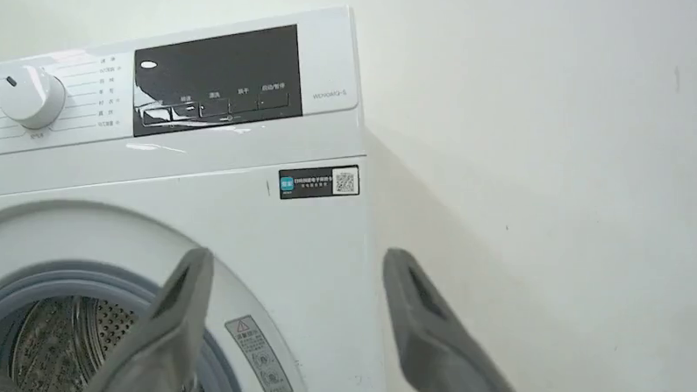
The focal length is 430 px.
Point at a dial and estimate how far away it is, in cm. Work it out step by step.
Position in the image: (32, 90)
Edges: (16, 120), (46, 72)
Size in pixels = √((46 - 16)² + (120 - 72)²) = 57 px
Real size ≈ 5.1 cm
Depth = focal length · real size / size in pixels = 430 · 5.1 / 57 = 38.5 cm
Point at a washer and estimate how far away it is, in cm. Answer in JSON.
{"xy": [40, 172], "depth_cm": 40.3}
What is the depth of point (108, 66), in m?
0.393
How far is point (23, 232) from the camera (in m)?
0.422
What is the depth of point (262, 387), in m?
0.398
